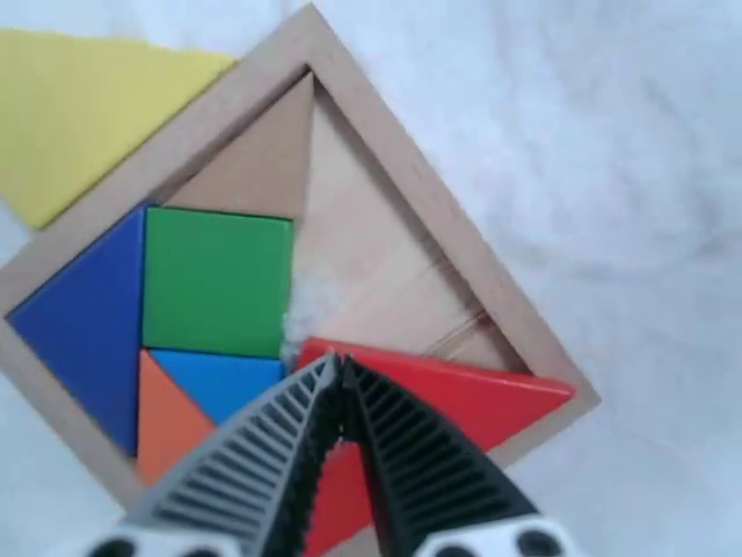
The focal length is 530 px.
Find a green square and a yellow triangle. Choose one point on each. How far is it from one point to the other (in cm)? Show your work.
Green square: at (217, 269), depth: about 13.0 cm
Yellow triangle: at (81, 99), depth: about 12.7 cm
Offset in the image plane: about 5.2 cm
Depth offset = 13.0 - 12.7 = 0.3 cm
Total distance = sqrt(offset in the image plane^2 + depth offset^2) = sqrt(5.2^2 + 0.3^2) = 5.2 cm
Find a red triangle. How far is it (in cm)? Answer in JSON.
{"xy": [490, 405], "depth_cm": 13.4}
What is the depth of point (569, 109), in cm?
11.9
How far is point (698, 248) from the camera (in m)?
0.122
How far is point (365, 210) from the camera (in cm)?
13.0
